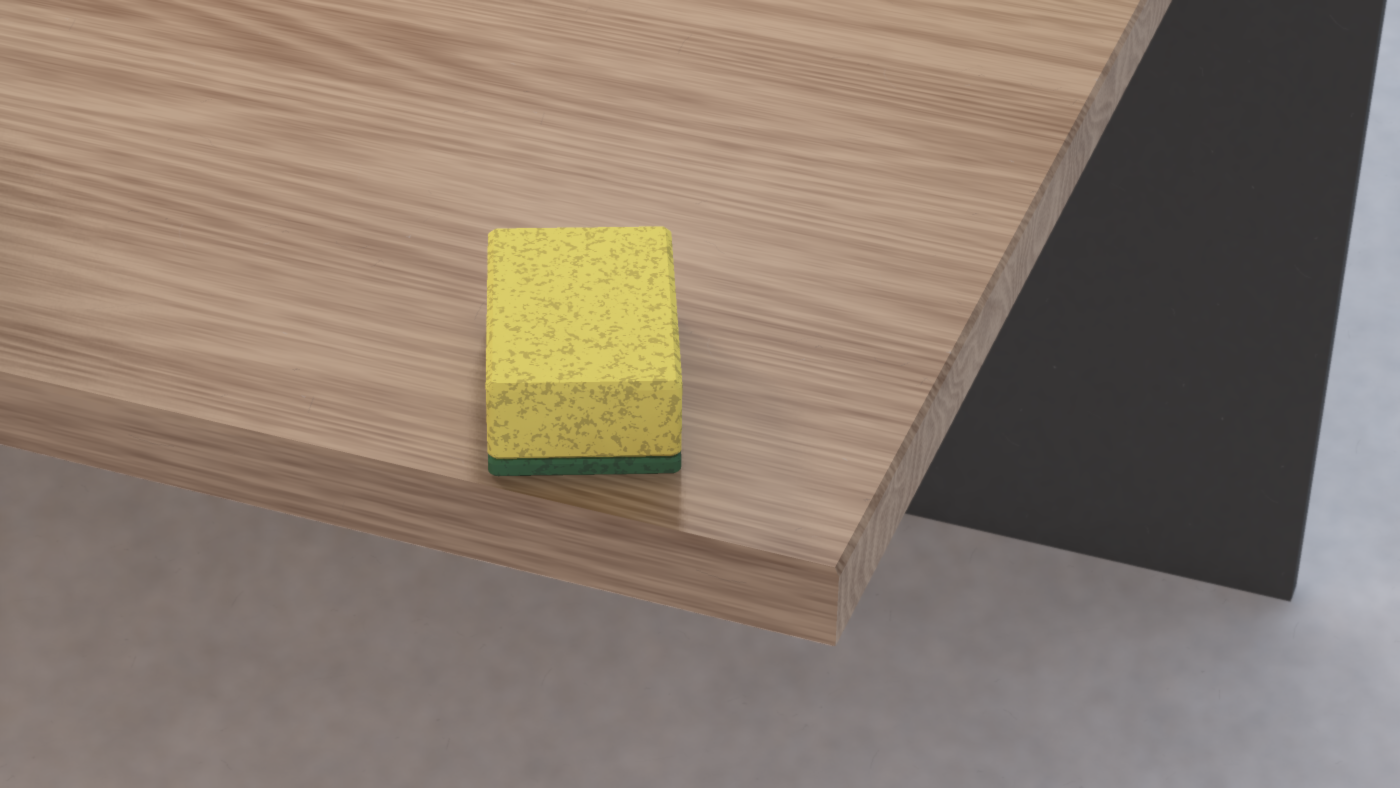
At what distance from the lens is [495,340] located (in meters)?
0.986

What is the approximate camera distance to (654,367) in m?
0.975

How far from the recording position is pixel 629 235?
1036 mm

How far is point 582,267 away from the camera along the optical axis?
1.020 metres

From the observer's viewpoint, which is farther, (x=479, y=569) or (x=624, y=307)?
(x=479, y=569)

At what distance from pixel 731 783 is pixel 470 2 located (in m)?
0.988

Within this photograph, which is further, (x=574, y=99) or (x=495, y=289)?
(x=574, y=99)

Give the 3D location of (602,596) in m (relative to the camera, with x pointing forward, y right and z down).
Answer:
(2.287, -0.069, 0.144)

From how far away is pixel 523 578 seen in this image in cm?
230.2

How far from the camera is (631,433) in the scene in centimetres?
97.7

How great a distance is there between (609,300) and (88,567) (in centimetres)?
137.2

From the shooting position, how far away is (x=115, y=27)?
121.4 centimetres

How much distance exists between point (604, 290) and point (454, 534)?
0.090m

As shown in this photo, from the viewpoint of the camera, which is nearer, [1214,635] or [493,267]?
[493,267]

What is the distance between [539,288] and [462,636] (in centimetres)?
126.0

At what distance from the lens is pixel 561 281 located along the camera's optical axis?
101.3cm

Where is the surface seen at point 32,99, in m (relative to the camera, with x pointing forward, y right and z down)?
(1.169, -0.243, -0.107)
